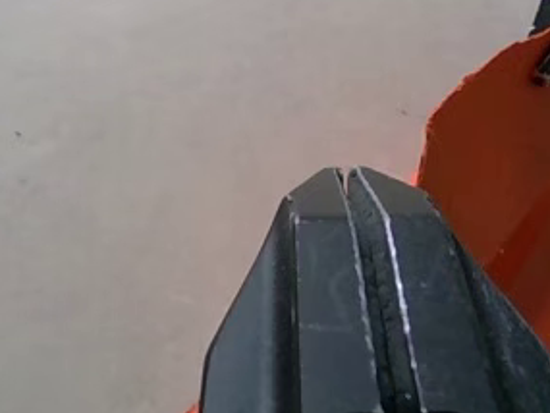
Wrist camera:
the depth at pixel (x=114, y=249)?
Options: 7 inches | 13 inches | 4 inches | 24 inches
7 inches
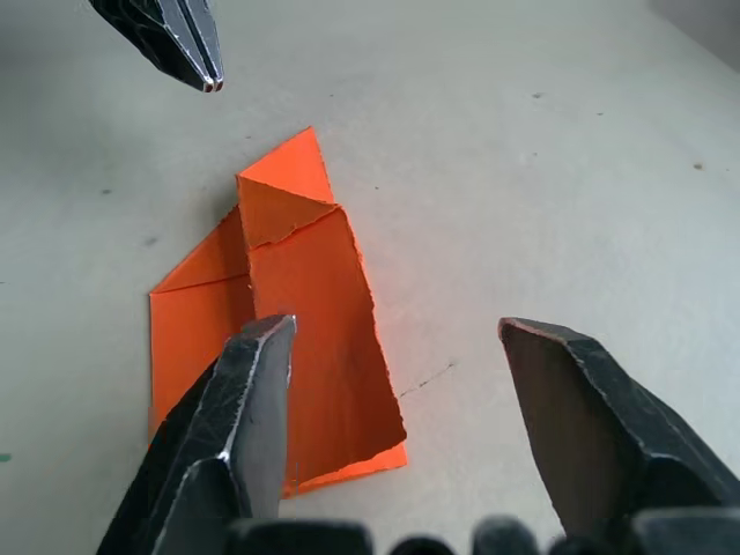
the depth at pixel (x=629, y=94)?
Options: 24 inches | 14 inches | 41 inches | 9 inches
9 inches
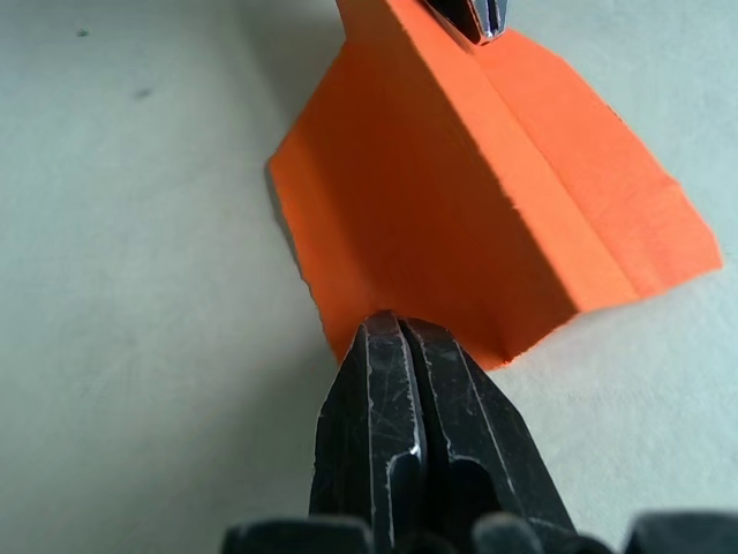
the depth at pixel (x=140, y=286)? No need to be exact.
5 inches.
